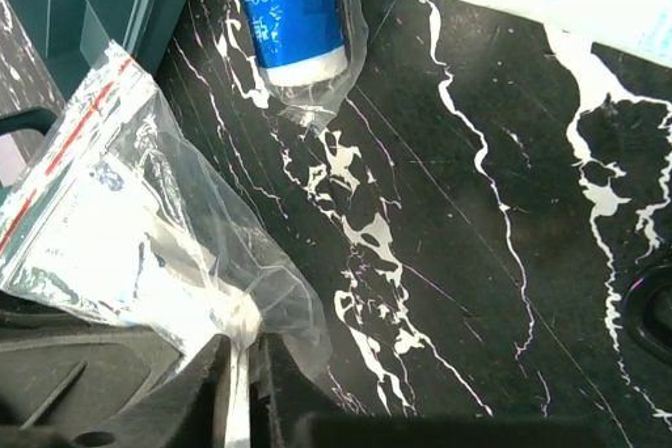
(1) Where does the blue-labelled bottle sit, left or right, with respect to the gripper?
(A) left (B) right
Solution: B
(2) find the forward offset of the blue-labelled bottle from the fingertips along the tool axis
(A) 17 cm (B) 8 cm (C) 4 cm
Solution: B
